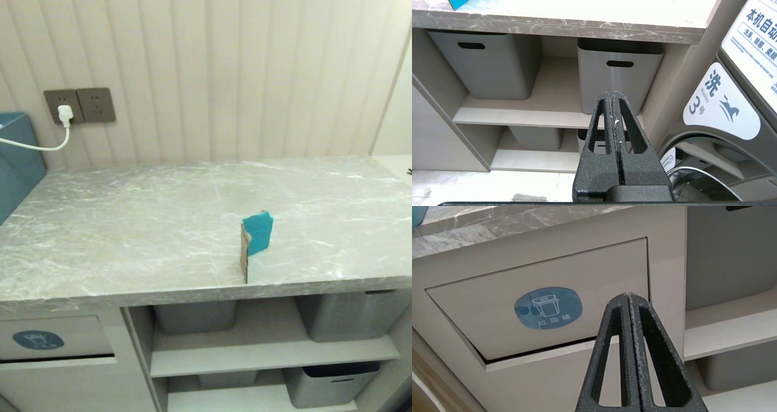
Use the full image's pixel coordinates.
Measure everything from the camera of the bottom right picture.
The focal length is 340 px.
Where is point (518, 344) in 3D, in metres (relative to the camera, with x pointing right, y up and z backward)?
(-0.129, -0.060, -0.586)

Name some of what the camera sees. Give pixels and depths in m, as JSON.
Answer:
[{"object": "round blue sticker", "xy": [548, 307], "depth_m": 0.526}]

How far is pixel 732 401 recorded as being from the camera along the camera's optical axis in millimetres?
1036

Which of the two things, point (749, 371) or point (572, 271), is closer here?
point (572, 271)

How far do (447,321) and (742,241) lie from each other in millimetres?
521

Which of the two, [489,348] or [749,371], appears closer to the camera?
[489,348]

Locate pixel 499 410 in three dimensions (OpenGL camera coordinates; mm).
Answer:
(-193, -205, -697)

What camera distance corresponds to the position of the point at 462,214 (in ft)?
1.144

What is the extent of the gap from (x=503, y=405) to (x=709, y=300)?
1.605 feet

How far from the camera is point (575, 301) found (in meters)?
0.528

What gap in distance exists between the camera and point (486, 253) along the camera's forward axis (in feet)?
1.390

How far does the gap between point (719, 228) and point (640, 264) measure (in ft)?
0.673

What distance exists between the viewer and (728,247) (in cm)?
63.8

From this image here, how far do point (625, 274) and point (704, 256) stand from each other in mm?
225

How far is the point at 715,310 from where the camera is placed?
76.0cm

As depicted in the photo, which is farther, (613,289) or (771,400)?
(771,400)

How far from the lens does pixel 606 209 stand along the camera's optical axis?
0.371 meters

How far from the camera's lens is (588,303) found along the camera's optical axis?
0.535 metres
